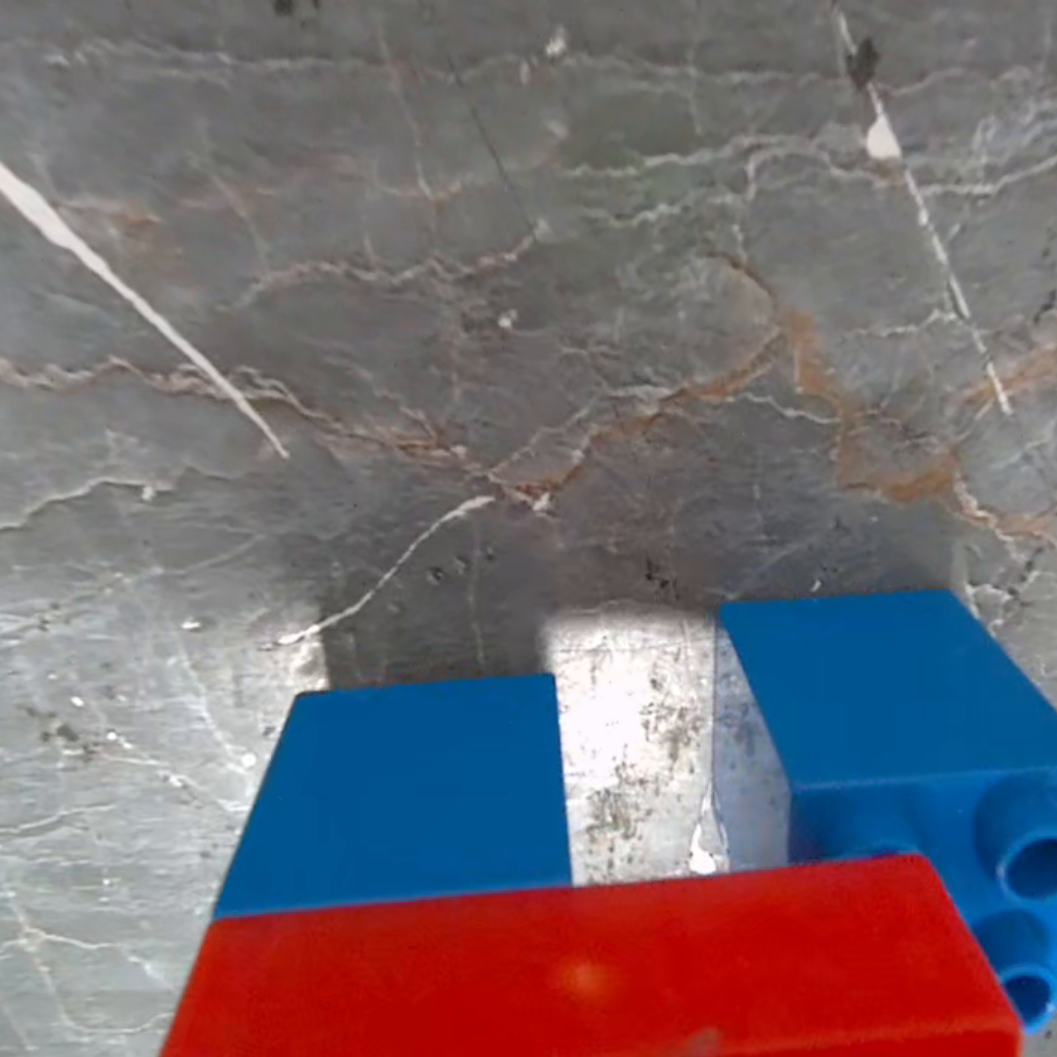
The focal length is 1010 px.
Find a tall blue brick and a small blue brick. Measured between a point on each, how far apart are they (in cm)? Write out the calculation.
Tall blue brick: pixel (412, 795), depth ≈ 10.4 cm
Small blue brick: pixel (891, 738), depth ≈ 10.3 cm
Difference in the image plane ≈ 4.9 cm
Depth difference = 10.4 - 10.3 = 0.1 cm
Straight-line distance = √(difference in the image plane² + depth difference²) = √(4.9² + 0.1²) = 4.9 cm
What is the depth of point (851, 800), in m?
0.097
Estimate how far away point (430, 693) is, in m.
0.124
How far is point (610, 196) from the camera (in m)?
0.112
